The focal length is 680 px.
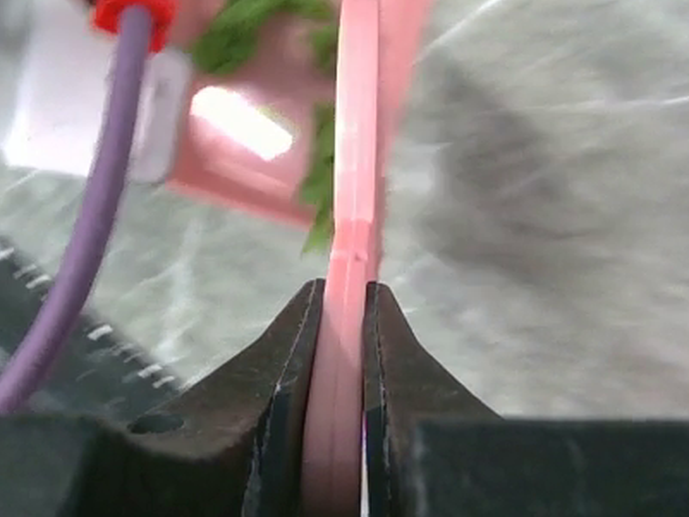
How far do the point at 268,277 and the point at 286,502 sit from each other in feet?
0.949

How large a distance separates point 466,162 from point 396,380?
0.759ft

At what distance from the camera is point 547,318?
0.310m

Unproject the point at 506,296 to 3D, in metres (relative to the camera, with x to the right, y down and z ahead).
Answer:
(0.075, 0.017, 0.314)

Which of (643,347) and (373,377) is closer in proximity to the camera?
(373,377)

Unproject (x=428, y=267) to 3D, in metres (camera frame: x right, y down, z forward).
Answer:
(0.041, 0.004, 0.325)

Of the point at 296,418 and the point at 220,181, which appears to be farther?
the point at 220,181

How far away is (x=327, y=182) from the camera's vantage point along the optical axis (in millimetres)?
333

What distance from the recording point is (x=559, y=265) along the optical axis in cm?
30.3

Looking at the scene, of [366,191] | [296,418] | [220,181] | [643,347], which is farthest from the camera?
[220,181]

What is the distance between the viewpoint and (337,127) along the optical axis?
0.151 metres

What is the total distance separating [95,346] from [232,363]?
0.337 metres

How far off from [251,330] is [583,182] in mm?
186

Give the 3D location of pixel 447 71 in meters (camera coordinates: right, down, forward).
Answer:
(0.047, -0.086, 0.303)

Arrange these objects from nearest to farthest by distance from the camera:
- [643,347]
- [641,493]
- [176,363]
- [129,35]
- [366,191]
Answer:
[641,493], [366,191], [129,35], [643,347], [176,363]

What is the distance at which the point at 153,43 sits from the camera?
18.5 centimetres

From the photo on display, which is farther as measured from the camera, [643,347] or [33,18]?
[643,347]

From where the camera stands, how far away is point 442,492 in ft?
0.106

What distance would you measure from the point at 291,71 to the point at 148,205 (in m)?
0.113

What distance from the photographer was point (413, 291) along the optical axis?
1.082 feet

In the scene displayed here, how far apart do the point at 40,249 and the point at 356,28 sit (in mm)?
315

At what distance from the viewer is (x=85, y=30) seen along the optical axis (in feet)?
0.587

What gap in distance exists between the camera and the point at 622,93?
0.913 ft
